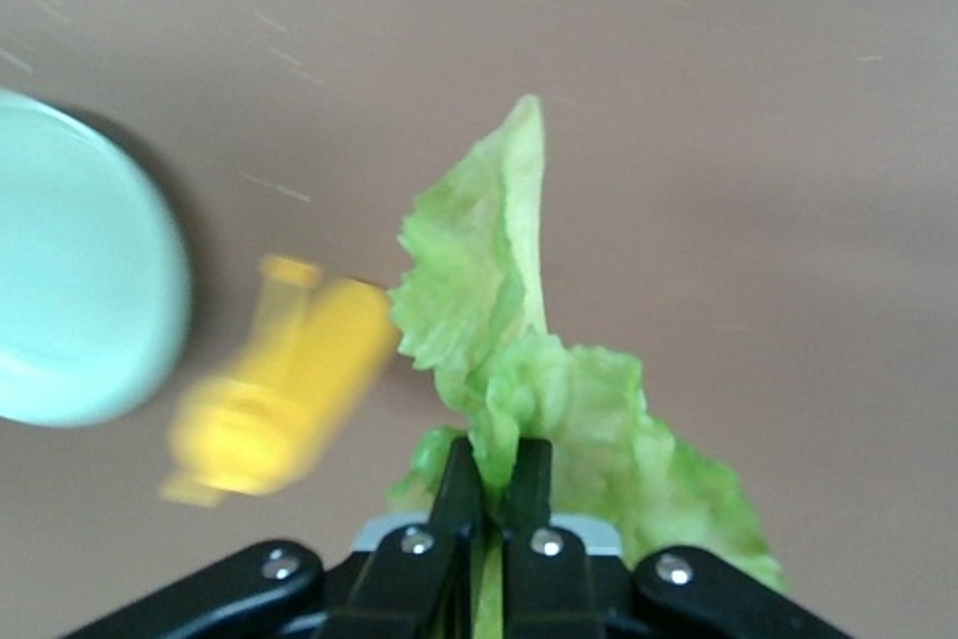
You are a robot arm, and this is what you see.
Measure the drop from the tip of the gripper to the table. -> 27.1 centimetres
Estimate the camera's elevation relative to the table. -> 41.5 centimetres
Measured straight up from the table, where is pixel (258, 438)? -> 13.8 centimetres
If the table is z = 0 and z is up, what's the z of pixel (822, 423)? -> 0.0 centimetres
